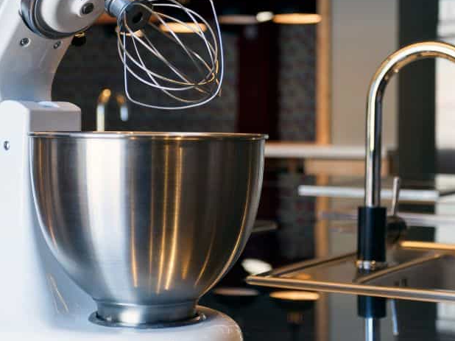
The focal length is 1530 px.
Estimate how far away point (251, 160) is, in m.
1.443
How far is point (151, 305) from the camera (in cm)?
144.3
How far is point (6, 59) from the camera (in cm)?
159.0
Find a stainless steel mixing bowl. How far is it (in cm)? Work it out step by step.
Location: (147, 214)
Opposite edges: (39, 214), (253, 214)
Size in the image = 253 - 39 = 214 px
Physical size: about 19.7 cm
Depth = focal length * physical size / size in the image = 1530 * 19.7 / 214 = 140.8 cm
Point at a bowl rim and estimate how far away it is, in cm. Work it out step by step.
Location: (147, 136)
Opposite edges: (29, 135), (267, 136)
Size in the image = sqrt((267 - 29)^2 + (136 - 135)^2) = 238 px
Physical size: about 21.7 cm
Depth = focal length * physical size / size in the image = 1530 * 21.7 / 238 = 139.5 cm
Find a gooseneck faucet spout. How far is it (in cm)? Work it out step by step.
Location: (374, 132)
Opposite edges: (358, 264), (443, 43)
Size in the image = sqrt((443 - 358)^2 + (264 - 43)^2) = 237 px
Physical size: about 31.0 cm
Depth = focal length * physical size / size in the image = 1530 * 31.0 / 237 = 200.1 cm
